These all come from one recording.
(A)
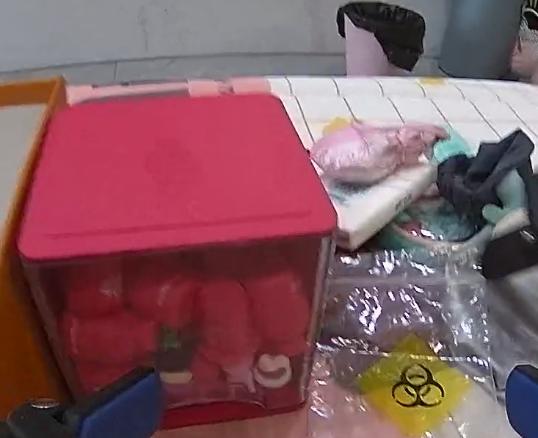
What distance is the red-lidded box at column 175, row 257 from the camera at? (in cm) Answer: Roughly 20.5 cm.
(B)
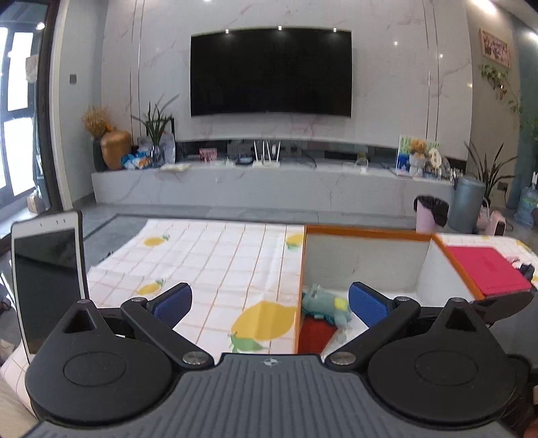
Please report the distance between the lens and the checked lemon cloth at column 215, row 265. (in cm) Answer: Roughly 47.5 cm.
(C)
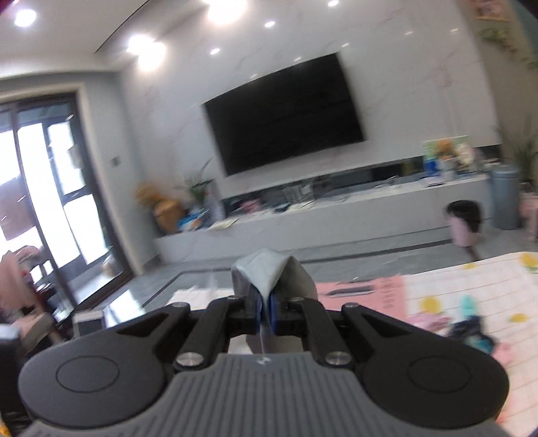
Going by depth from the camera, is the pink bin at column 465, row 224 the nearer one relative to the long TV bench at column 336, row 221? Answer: Yep.
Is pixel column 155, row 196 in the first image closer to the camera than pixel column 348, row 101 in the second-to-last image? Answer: Yep.
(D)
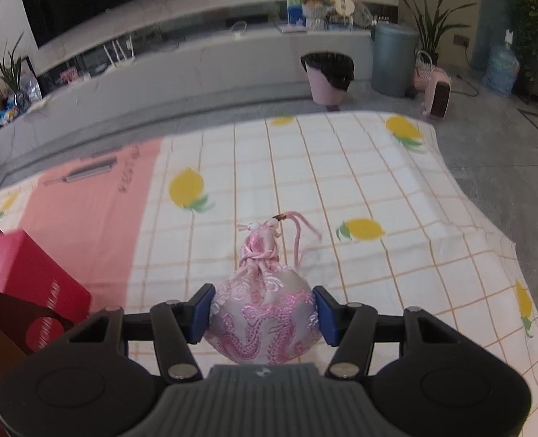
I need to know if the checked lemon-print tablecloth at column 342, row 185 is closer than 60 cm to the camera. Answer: Yep.
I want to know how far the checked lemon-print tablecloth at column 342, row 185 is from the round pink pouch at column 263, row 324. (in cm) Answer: Roughly 23.3 cm.
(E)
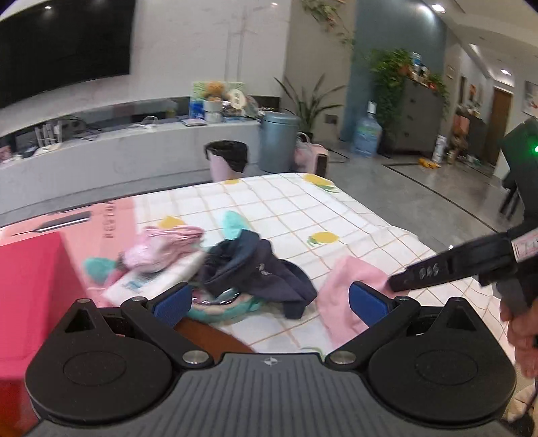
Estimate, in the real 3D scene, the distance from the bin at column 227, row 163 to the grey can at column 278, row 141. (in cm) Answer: Roughly 45.0 cm.
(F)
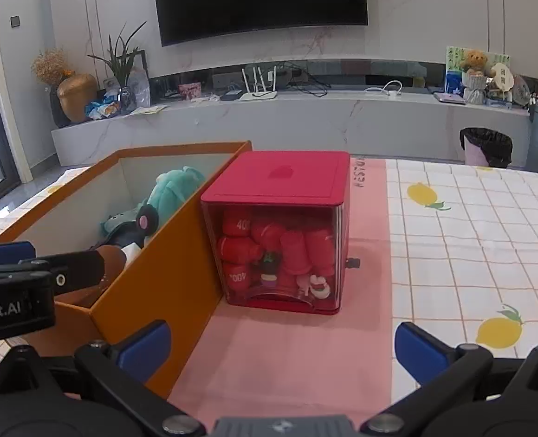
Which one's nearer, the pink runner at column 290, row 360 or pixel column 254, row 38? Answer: The pink runner at column 290, row 360.
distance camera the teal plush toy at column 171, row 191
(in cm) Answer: Roughly 37.9 cm.
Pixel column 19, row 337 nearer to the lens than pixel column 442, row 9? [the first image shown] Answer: Yep.
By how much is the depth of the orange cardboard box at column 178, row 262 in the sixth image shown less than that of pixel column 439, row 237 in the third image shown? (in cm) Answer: 112.7 cm.
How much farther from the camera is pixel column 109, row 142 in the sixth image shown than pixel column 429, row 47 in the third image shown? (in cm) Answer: 92.0 cm.
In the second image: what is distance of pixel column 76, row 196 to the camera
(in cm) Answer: Roughly 191.2 cm.
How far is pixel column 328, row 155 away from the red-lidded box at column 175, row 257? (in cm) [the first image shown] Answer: Roughly 17.4 cm.
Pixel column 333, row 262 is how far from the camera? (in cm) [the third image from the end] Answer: Roughly 24.5 cm.
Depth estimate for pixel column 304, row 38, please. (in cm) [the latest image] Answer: Roughly 177.6 cm.
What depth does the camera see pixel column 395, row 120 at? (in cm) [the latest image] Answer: Roughly 162.7 cm.
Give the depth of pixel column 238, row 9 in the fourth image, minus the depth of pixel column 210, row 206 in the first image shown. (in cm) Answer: 111.3 cm.
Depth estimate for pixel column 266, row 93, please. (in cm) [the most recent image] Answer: Roughly 182.1 cm.
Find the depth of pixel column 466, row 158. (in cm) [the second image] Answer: Roughly 168.8 cm.
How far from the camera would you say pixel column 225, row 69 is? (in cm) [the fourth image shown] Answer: Roughly 136.9 cm.
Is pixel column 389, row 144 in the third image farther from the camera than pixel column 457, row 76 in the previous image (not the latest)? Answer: Nope.
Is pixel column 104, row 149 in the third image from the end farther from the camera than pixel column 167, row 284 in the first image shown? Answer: Yep.
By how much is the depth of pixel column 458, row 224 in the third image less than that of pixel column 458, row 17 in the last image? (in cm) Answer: 30.7 cm.
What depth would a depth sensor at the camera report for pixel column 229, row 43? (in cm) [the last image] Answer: Roughly 189.3 cm.
